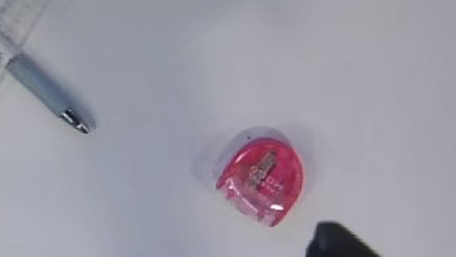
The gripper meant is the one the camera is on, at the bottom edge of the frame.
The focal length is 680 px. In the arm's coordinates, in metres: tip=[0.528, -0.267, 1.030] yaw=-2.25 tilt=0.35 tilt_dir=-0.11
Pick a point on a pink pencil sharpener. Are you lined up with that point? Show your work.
Pink pencil sharpener: pixel (260, 177)
Spot straight below the gripper: (216, 92)
Offset right in the image ~ 0.023 m
Offset up in the image ~ -0.040 m
Image right, in the arm's axes = (cos(yaw), sin(yaw)) = (cos(-2.25), sin(-2.25)) = (-0.628, -0.778)
Image up, in the arm's axes = (-sin(yaw), cos(yaw)) = (0.778, -0.628)
Move = offset right * image right + offset up * image up = 0.023 * (-0.628, -0.778) + (-0.040) * (0.778, -0.628) = (-0.046, 0.007) m
New position = tip + move = (0.528, -0.267) + (-0.046, 0.007) = (0.482, -0.260) m
Distance to move = sqrt((-0.046)**2 + 0.007**2) = 0.047 m
Lined up (within 0.02 m)? 0.047 >= 0.02, so no
